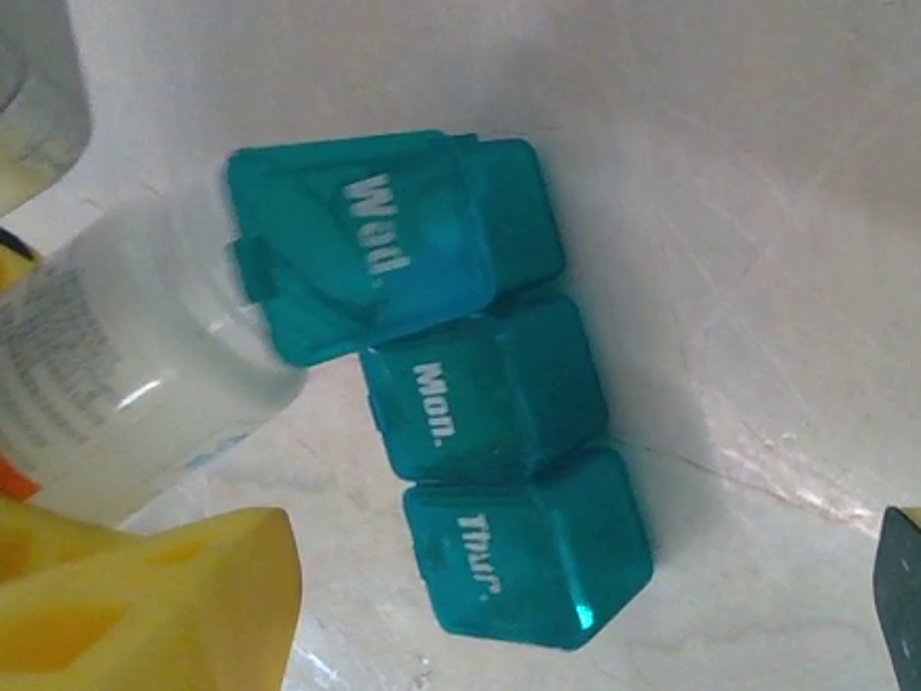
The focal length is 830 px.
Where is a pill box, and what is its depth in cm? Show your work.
Pixel: (482, 394)
Edges: (382, 436), (593, 361)
Apparent size = √((593 - 382)² + (436 - 361)²) = 224 px
Actual size ≈ 4.0 cm
Distance = focal length × actual size / apparent size = 830 × 4.0 / 224 = 14.8 cm
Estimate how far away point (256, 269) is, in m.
0.12
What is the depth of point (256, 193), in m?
0.12
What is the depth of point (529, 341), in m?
0.14
